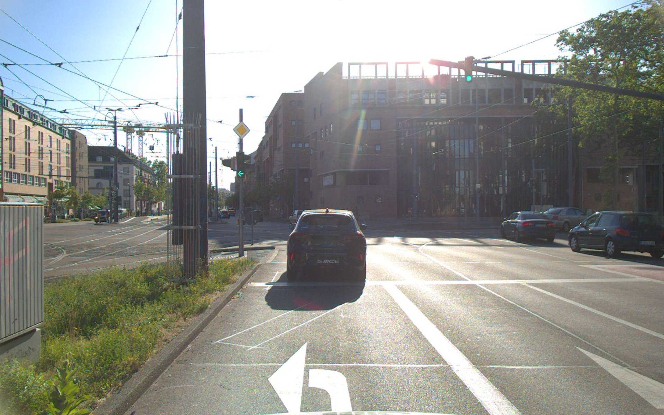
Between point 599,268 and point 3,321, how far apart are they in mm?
13711

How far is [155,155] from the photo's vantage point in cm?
3869

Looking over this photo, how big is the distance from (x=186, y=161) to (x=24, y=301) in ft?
20.0

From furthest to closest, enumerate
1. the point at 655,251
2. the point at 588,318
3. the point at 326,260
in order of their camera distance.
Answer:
the point at 655,251 → the point at 326,260 → the point at 588,318

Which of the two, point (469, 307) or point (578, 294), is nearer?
point (469, 307)

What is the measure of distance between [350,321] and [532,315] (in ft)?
8.90

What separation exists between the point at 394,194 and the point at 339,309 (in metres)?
66.7

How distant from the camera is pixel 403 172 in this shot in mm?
74936

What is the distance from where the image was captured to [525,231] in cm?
2611

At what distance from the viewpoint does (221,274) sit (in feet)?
37.1

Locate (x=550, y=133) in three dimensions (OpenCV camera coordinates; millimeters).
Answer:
(20641, -6509, 54180)

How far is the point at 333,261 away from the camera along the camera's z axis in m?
11.2

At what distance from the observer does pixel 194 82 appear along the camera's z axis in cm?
1080

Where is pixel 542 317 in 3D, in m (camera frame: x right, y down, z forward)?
(2.90, 1.54, 7.91)

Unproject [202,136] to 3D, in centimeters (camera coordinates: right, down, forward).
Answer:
(-261, -125, 1076)

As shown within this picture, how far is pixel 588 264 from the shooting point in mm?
15389

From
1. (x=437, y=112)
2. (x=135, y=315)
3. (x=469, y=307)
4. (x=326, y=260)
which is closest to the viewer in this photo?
(x=135, y=315)

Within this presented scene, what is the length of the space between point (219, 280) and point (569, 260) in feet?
36.3

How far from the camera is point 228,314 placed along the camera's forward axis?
797cm

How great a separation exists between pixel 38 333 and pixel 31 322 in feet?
0.59

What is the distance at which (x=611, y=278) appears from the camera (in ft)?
40.2

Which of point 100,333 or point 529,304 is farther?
point 529,304

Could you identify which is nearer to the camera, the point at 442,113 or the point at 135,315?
the point at 135,315
